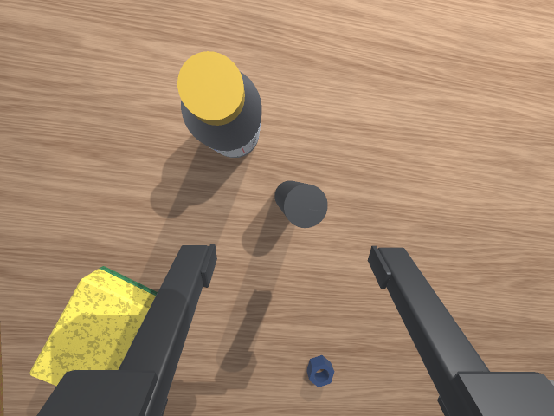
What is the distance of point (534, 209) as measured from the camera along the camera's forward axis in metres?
0.28

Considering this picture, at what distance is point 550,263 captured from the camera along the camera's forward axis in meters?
0.29

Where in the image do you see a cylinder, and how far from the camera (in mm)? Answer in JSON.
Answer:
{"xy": [301, 203], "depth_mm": 171}

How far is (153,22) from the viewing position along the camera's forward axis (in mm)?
217

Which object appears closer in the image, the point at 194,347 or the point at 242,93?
the point at 242,93

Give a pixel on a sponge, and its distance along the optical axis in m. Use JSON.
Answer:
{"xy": [94, 326], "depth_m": 0.220}

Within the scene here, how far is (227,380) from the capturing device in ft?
0.90

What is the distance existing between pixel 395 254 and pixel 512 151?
0.27 metres

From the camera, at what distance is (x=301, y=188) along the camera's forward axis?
0.17m

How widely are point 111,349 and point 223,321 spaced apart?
10.4 centimetres

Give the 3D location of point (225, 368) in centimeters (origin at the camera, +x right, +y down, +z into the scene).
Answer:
(-5.8, 18.0, 27.2)

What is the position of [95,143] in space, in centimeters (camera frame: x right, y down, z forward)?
(-17.0, -6.0, 22.7)

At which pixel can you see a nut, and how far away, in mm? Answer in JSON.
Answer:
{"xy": [322, 375], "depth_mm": 278}

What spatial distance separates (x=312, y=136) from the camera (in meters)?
0.24

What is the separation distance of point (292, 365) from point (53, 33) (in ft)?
1.31

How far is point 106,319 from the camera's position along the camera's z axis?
0.22 m

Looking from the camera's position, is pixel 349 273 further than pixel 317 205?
Yes

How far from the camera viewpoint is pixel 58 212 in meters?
0.23

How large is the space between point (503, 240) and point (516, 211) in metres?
0.04

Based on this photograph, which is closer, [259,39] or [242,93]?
[242,93]

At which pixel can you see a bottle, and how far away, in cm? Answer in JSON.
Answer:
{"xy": [220, 104], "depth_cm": 11.4}
